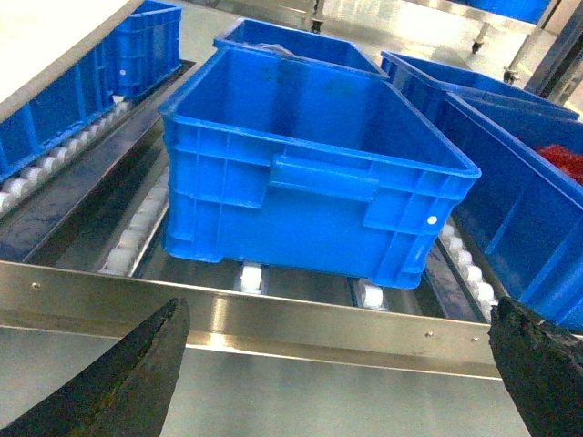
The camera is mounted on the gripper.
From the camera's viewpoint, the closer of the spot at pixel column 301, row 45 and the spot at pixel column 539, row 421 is the spot at pixel column 539, row 421.
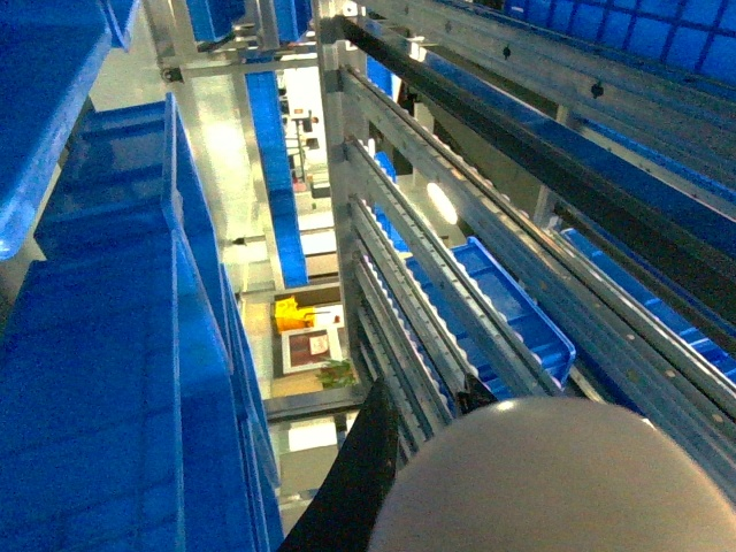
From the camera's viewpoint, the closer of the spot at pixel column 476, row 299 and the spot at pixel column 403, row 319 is the spot at pixel column 476, row 299.
